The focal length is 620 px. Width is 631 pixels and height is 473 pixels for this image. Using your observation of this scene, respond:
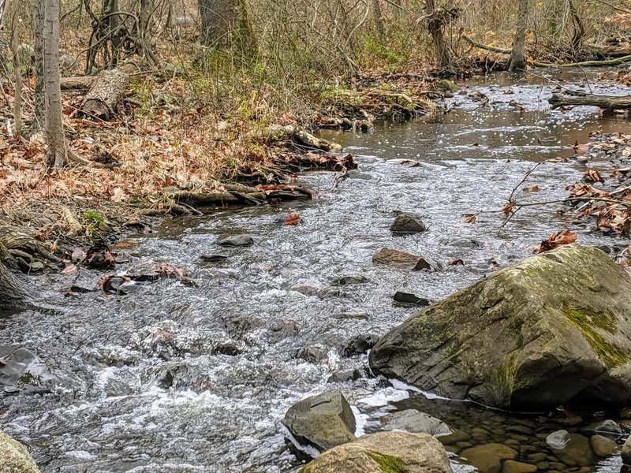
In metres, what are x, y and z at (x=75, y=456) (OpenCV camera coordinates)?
(-1.19, 1.09, 3.07)

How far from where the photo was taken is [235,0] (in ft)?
40.1

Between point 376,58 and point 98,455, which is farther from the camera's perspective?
point 376,58

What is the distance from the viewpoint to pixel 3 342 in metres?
4.23

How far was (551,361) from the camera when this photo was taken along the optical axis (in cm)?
324

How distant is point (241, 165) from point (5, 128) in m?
3.30

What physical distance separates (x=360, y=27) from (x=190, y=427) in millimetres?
16349

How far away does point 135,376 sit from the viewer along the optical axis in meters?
3.89

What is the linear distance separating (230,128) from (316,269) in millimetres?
4338

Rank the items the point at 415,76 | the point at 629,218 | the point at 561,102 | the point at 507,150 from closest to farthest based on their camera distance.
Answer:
1. the point at 629,218
2. the point at 507,150
3. the point at 561,102
4. the point at 415,76

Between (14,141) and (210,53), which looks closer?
(14,141)

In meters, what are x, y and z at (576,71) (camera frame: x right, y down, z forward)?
(8.06, -5.10, 19.17)

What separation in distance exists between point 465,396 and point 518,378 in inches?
13.8

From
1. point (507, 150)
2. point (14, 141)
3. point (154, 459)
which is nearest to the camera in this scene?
point (154, 459)

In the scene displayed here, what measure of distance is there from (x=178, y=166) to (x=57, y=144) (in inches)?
56.9

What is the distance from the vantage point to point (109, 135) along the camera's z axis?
29.7ft

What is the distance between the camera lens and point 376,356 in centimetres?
391

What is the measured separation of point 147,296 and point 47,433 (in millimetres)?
1832

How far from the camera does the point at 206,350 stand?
4188mm

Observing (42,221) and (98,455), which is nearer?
(98,455)

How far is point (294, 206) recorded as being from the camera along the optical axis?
24.9 feet

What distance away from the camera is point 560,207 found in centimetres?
695

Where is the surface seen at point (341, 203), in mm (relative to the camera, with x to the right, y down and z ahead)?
(321, -398, 7555)
